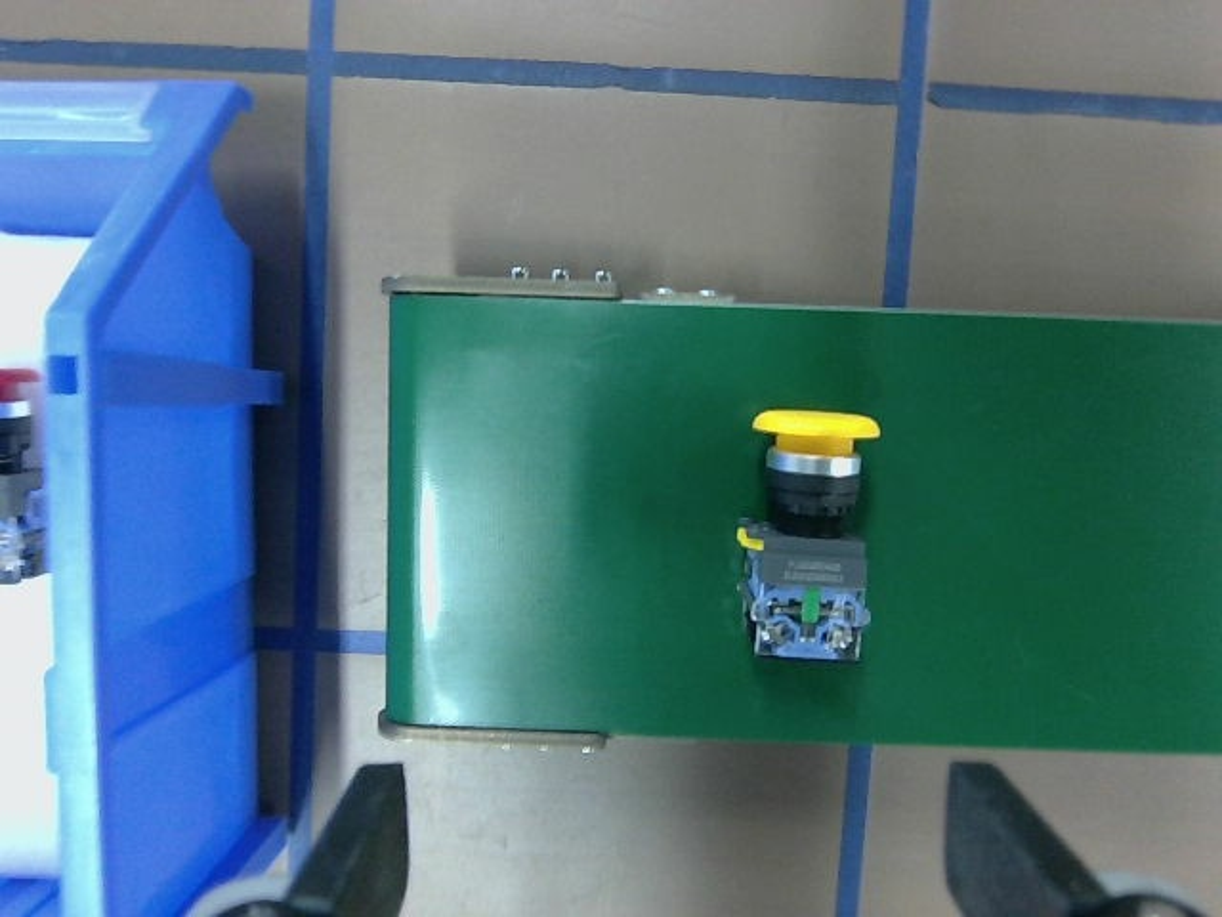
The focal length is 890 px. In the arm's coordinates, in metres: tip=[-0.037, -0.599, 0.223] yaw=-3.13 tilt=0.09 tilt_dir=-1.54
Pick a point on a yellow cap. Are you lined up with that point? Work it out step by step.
Yellow cap: pixel (804, 430)
Where the gripper would land: (656, 617)
Gap right in the image ≈ 0.051 m
Gap up in the image ≈ 0.063 m
Image right, in the arm's axes = (cos(yaw), sin(yaw)) = (cos(-3.13), sin(-3.13)) = (-1.000, -0.012)
Image up, in the arm's axes = (-sin(yaw), cos(yaw)) = (0.012, -1.000)
Move = gap right * image right + gap up * image up = 0.051 * (-1.000, -0.012) + 0.063 * (0.012, -1.000) = (-0.050, -0.064) m
New position = tip + move = (-0.037, -0.599) + (-0.050, -0.064) = (-0.087, -0.663) m
Distance to move = sqrt((-0.050)^2 + (-0.064)^2) = 0.081 m
Lined up (within 0.02 m)? 0.081 >= 0.02, so no
